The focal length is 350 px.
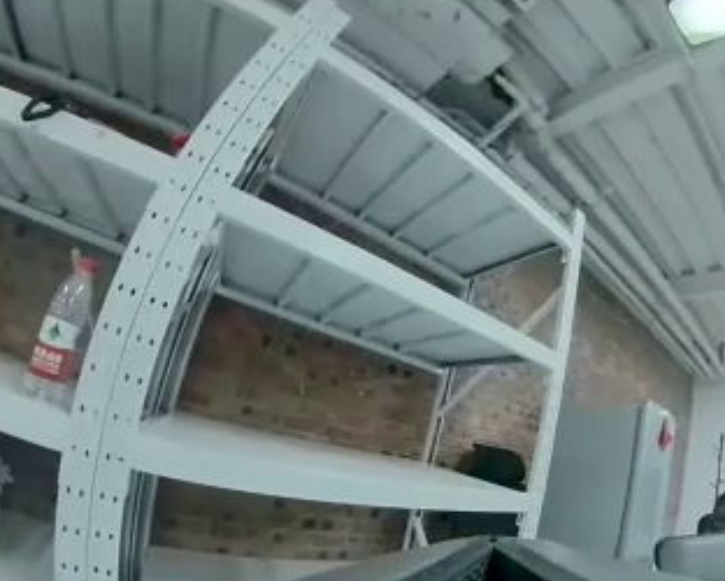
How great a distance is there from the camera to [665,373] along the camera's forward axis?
257.8cm

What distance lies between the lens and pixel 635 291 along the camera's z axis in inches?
82.62

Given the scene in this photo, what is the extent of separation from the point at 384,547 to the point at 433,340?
0.906m

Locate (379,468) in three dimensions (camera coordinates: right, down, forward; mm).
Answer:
(25, 444, 825)

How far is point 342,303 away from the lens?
103.4cm

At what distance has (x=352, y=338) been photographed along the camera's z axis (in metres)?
1.302

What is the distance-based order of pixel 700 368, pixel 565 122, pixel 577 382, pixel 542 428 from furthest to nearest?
pixel 700 368
pixel 577 382
pixel 565 122
pixel 542 428

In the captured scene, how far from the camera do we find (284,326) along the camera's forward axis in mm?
1292

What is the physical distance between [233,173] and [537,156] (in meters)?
1.549

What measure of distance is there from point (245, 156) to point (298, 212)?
2.357 feet

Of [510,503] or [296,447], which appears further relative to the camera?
[296,447]

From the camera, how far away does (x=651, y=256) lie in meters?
2.215

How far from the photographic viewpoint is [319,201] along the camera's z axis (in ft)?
4.517

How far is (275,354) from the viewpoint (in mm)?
1260

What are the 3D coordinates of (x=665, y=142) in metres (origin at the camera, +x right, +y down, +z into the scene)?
(1.554, -0.931, 1.449)

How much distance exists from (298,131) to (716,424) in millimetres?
4881

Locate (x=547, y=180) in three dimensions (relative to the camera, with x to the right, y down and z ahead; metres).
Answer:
(0.908, -0.616, 1.658)

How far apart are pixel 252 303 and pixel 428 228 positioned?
0.674 metres

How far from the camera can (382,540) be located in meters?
1.223

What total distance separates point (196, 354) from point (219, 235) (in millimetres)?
522

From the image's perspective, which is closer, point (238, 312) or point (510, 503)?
point (510, 503)

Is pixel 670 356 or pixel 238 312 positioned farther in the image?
pixel 670 356

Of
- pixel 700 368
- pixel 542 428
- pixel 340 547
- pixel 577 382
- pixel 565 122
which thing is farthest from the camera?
pixel 700 368
